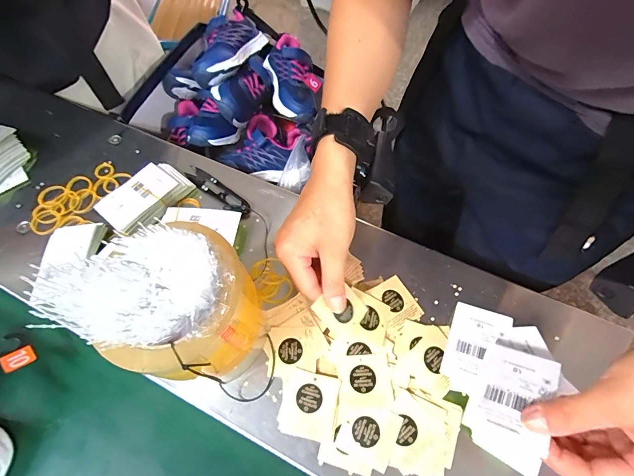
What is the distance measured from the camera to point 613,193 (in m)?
0.349

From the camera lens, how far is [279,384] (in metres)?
0.313

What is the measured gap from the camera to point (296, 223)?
0.281 metres

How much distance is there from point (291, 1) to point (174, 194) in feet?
6.213

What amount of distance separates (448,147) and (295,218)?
28.6 cm

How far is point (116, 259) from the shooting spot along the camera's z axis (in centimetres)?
21.7

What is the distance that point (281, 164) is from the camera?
50.3 centimetres

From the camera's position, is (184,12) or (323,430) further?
(184,12)

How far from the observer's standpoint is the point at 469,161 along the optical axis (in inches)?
17.76

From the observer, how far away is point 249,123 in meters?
0.576

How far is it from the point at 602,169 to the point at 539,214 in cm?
7.8

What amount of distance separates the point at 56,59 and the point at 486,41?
594mm

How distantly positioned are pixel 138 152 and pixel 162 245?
288mm

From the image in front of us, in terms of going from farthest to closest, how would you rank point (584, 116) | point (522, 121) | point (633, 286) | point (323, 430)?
point (522, 121)
point (584, 116)
point (323, 430)
point (633, 286)

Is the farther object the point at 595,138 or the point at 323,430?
the point at 595,138

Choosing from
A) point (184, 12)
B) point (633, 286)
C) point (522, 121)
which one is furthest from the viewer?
point (184, 12)

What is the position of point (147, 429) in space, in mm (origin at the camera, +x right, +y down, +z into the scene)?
(-153, 173, 313)

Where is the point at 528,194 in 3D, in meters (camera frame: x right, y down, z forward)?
(0.247, -0.051, 0.405)

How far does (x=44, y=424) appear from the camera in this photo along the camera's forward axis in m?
0.325

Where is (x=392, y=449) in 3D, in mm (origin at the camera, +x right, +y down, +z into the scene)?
(61, 172, 281)

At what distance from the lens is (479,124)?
0.410 m

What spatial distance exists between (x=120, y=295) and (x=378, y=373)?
0.215 metres

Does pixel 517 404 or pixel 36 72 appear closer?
pixel 517 404
